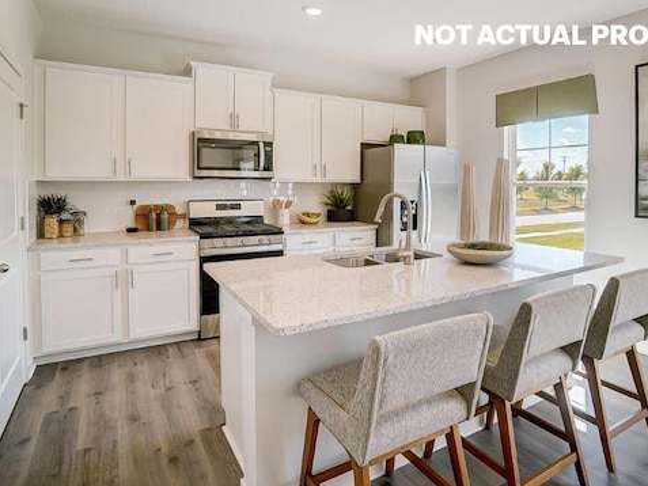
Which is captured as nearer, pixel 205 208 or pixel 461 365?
pixel 461 365

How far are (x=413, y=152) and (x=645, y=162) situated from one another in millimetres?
2018

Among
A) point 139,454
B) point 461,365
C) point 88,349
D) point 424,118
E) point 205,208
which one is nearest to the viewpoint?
point 461,365

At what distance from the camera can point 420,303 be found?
63.7 inches

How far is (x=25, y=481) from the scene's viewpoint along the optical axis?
208 cm

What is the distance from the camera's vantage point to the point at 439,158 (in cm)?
480

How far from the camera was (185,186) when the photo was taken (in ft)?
14.4

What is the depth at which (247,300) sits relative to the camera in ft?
5.34

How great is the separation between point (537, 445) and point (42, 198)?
3976 mm

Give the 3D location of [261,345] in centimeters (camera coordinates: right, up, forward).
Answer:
(-23, -38, 170)

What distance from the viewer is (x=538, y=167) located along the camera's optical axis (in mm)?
4220

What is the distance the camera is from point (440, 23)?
12.2 feet

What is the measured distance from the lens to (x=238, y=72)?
417 centimetres

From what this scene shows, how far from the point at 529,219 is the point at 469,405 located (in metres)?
3.35

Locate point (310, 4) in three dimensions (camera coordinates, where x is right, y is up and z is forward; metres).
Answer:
(-0.10, 1.78, 3.38)

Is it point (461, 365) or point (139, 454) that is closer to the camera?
point (461, 365)

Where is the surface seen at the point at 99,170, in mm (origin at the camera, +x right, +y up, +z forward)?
(-1820, 592, 3768)

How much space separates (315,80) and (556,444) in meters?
4.11

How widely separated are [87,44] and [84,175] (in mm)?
1198

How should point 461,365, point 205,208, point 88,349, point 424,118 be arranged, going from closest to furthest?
point 461,365 → point 88,349 → point 205,208 → point 424,118

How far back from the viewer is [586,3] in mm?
3211

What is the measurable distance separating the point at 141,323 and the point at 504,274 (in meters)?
2.84

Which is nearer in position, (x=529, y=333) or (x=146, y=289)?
(x=529, y=333)
